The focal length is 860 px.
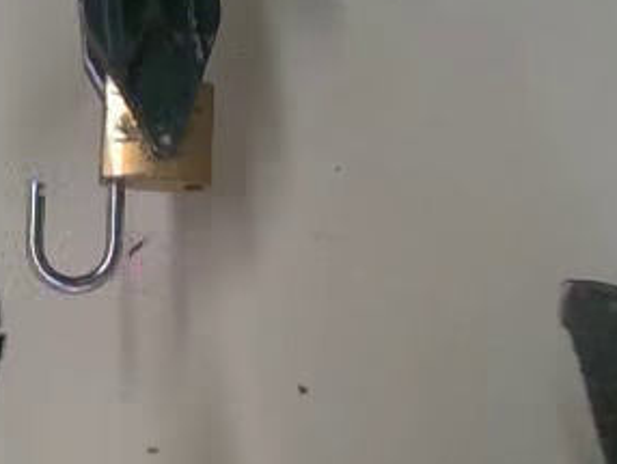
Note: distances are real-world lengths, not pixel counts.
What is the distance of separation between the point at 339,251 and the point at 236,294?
0.083ft

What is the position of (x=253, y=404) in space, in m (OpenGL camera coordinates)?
(-0.011, -0.035, -0.172)

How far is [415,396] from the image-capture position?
0.158 metres

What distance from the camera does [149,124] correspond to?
0.154 meters

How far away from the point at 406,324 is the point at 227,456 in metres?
0.044

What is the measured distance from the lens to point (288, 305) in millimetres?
181

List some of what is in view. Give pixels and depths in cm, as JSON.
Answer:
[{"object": "small yellow-gold brass padlock", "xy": [193, 158], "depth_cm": 16.8}]

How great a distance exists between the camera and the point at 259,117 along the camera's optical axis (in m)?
0.212

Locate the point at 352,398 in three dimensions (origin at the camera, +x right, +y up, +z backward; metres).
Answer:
(0.008, -0.032, -0.163)

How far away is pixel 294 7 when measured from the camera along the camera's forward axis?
228 mm

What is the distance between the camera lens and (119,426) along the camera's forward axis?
183mm

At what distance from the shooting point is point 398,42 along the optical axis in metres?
0.205

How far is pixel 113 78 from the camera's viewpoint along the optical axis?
154 millimetres
